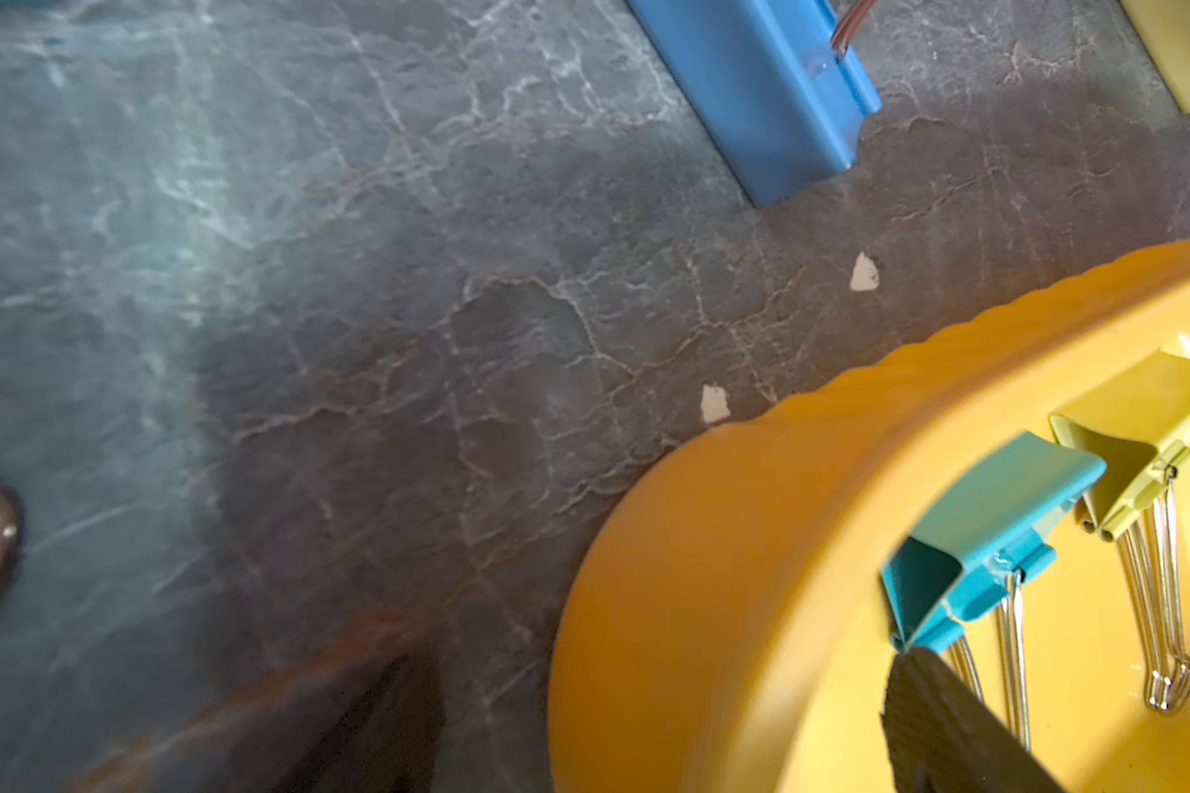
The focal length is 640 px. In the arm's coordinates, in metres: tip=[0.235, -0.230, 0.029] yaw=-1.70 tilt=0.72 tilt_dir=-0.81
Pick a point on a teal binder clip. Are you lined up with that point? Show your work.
Teal binder clip: at (972, 551)
Spot straight below the gripper: (607, 631)
Error right in the picture ~ 0.066 m
Error up in the picture ~ 0.010 m
Picture right, in the arm's axes = (cos(yaw), sin(yaw)) = (cos(-1.70), sin(-1.70)) = (-0.129, -0.992)
Picture up, in the arm's axes = (-sin(yaw), cos(yaw)) = (0.992, -0.129)
Move = error right * picture right + error up * picture up = 0.066 * (-0.129, -0.992) + 0.010 * (0.992, -0.129) = (0.001, -0.067) m
New position = tip + move = (0.235, -0.230) + (0.001, -0.067) = (0.236, -0.297) m
Distance to move = sqrt(0.001**2 + (-0.067)**2) = 0.067 m
Lined up (within 0.02 m)? 0.067 >= 0.02, so no
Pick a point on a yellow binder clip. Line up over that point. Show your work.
Yellow binder clip: at (1138, 420)
Spot straight below the gripper: (607, 631)
Error right in the picture ~ 0.142 m
Error up in the picture ~ 0.030 m
Picture right, in the arm's axes = (cos(yaw), sin(yaw)) = (cos(-1.70), sin(-1.70)) = (-0.129, -0.992)
Picture up, in the arm's axes = (-sin(yaw), cos(yaw)) = (0.992, -0.129)
Move = error right * picture right + error up * picture up = 0.142 * (-0.129, -0.992) + 0.030 * (0.992, -0.129) = (0.011, -0.145) m
New position = tip + move = (0.235, -0.230) + (0.011, -0.145) = (0.246, -0.375) m
Distance to move = sqrt(0.011**2 + (-0.145)**2) = 0.145 m
Lined up to begin with (within 0.02 m)? 0.145 >= 0.02, so no
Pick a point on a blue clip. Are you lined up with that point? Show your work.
Blue clip: at (730, 2)
Spot straight below the gripper: (607, 631)
Error right in the picture ~ 0.011 m
Error up in the picture ~ 0.099 m
Picture right, in the arm's axes = (cos(yaw), sin(yaw)) = (cos(-1.70), sin(-1.70)) = (-0.129, -0.992)
Picture up, in the arm's axes = (-sin(yaw), cos(yaw)) = (0.992, -0.129)
Move = error right * picture right + error up * picture up = 0.011 * (-0.129, -0.992) + 0.099 * (0.992, -0.129) = (0.097, -0.024) m
New position = tip + move = (0.235, -0.230) + (0.097, -0.024) = (0.332, -0.254) m
Distance to move = sqrt(0.097**2 + (-0.024)**2) = 0.100 m
Lined up (within 0.02 m)? 0.100 >= 0.02, so no
